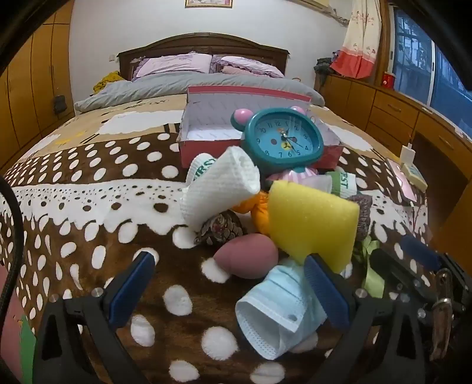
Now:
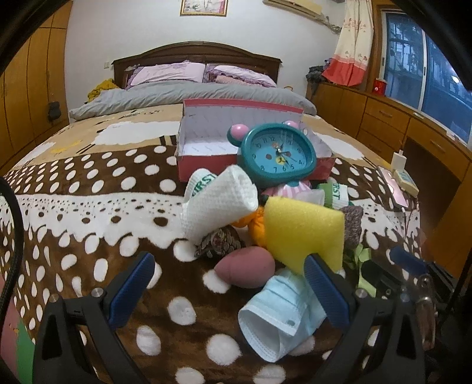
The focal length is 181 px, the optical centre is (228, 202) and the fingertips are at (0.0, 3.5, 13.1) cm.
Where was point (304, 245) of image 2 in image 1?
[310, 235]
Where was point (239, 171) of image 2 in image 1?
[240, 153]
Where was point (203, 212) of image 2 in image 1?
[202, 196]
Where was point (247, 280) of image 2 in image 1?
[248, 269]
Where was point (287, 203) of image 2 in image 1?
[292, 189]
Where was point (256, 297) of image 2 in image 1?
[256, 287]
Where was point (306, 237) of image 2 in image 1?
[312, 225]
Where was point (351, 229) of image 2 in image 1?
[359, 218]
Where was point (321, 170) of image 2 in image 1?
[329, 158]
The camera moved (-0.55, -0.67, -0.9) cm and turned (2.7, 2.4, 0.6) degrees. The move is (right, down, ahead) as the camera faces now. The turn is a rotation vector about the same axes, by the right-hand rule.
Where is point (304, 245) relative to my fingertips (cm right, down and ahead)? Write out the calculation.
Same point in image 1: (310, 235)
Lens distortion: small
Corrected for the turn = (310, 235) rotated by (-2.7, -2.4, -0.6) degrees = (302, 242)
Shift in y = 242 − 245 = -3 px, too small to triangulate
Estimated depth ≈ 11.6 cm
Right of the camera ≈ 5.3 cm
Down from the camera ≈ 3.0 cm
From the fingertips = (right, down, depth) − fingertips = (5.3, 3.0, 11.6) − (0.0, 3.5, 13.1) = (5.3, -0.5, -1.5) cm
Between the fingers? no
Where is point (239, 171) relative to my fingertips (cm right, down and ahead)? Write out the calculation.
Same point in image 1: (240, 153)
Lens distortion: too large to triangulate
Estimated depth ≈ 14.5 cm
Right of the camera = (x − centre x) × depth / focal length = (239 − 228) × 14.5 / 181 = 0.9 cm
Down from the camera = (y − centre y) × depth / focal length = (171 − 202) × 14.5 / 181 = -2.5 cm
From the fingertips = (right, down, depth) − fingertips = (0.9, -2.5, 14.5) − (0.0, 3.5, 13.1) = (0.9, -6.0, 1.4) cm
Between the fingers? no
